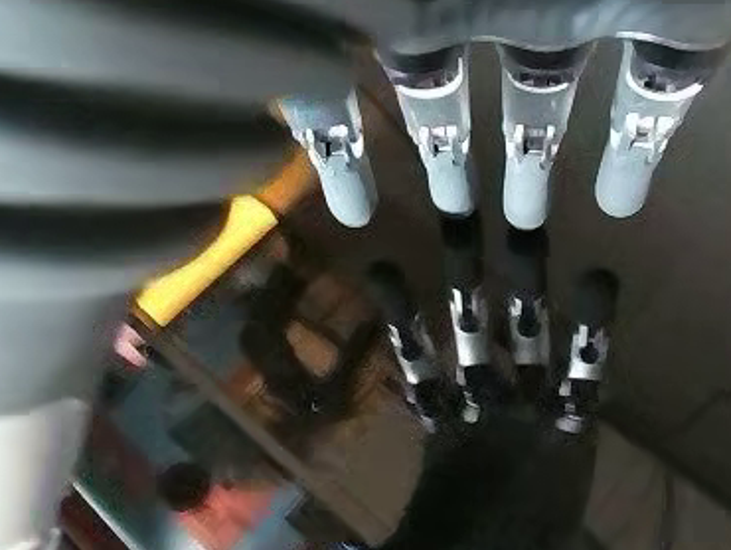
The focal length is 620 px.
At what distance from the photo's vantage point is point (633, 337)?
126 millimetres

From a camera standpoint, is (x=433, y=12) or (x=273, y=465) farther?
(x=273, y=465)

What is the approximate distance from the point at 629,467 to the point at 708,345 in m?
0.029

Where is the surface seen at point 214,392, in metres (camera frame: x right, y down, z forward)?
(-0.040, 0.032, 0.170)

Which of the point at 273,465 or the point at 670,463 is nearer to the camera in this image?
the point at 670,463

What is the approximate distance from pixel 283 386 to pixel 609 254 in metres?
0.087

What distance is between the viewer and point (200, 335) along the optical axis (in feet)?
0.572

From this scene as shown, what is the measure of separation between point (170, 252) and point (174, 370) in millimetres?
116

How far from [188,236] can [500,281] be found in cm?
8.0

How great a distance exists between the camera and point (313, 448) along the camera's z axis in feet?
0.507

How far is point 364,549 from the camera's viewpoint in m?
0.134

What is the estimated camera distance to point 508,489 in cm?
11.6

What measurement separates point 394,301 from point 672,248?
0.205 ft

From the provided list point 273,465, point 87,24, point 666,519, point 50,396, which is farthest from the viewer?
point 273,465

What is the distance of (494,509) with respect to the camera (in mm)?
115

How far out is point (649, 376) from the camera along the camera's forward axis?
4.74 inches

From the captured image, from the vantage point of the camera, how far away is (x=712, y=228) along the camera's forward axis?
0.125 metres

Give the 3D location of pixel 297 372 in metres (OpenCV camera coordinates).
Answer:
(-0.017, 0.025, 0.162)

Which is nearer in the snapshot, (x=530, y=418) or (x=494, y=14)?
(x=494, y=14)

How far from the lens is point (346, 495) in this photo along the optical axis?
0.144 m

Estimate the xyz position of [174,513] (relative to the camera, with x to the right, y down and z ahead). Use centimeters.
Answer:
(-4.9, 6.2, 16.1)

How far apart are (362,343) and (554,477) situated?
6.1 cm

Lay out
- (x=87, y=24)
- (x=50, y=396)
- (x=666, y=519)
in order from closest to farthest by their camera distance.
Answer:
(x=87, y=24) < (x=50, y=396) < (x=666, y=519)
